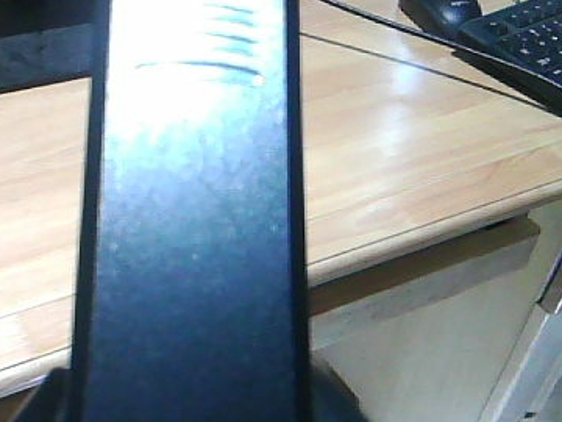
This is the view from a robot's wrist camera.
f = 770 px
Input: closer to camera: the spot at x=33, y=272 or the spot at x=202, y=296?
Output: the spot at x=202, y=296
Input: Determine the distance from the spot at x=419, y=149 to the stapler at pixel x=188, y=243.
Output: around 57.9 cm
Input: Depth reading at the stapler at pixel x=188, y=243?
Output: around 10.3 cm
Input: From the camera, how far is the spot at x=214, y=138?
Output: around 10.9 cm
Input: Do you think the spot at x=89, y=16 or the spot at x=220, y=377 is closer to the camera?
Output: the spot at x=220, y=377
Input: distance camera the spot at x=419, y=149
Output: around 66.6 cm
